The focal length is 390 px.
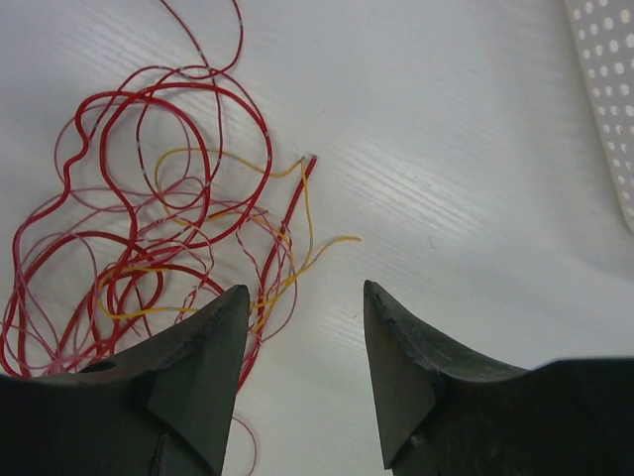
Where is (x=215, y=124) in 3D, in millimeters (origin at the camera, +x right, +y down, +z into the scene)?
(-60, -67, 225)

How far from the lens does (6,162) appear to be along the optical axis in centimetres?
21.7

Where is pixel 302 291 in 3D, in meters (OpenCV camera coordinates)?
(-0.011, 0.032, 0.252)

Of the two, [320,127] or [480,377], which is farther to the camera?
[320,127]

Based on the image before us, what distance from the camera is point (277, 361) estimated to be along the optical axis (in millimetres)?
261

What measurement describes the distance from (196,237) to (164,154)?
2.03 inches

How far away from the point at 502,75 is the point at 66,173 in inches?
10.33

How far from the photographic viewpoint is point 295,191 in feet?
0.781

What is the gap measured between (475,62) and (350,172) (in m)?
0.100

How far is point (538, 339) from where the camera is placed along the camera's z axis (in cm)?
28.0

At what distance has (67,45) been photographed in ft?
0.681

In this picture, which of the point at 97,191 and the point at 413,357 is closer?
the point at 413,357

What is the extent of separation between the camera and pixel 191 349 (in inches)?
3.31

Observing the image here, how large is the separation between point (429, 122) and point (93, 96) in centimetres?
19.3

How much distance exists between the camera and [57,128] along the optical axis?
8.50 inches

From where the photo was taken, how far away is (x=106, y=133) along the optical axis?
0.219 meters
